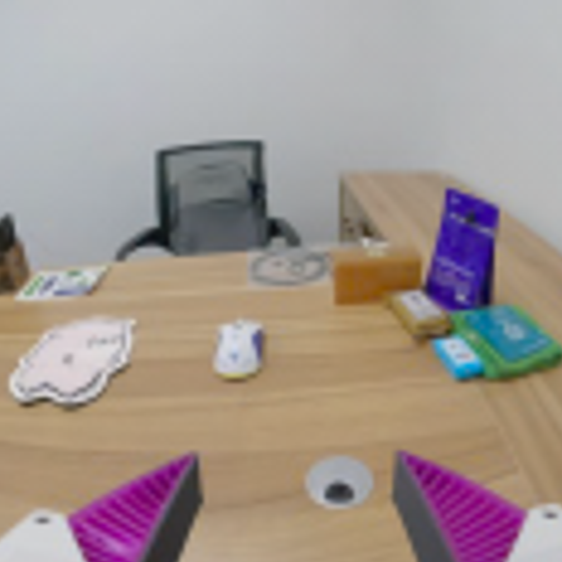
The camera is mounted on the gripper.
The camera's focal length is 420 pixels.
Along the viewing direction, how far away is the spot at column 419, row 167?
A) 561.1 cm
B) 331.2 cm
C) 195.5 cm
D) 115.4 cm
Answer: C) 195.5 cm
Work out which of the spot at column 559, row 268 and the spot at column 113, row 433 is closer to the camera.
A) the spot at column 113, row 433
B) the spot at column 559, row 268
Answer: A) the spot at column 113, row 433
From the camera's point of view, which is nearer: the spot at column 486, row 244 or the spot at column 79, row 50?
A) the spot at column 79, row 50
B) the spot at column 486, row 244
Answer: B) the spot at column 486, row 244
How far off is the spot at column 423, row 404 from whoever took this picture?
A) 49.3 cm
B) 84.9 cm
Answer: A) 49.3 cm
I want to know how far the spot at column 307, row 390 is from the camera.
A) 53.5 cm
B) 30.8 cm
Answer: A) 53.5 cm
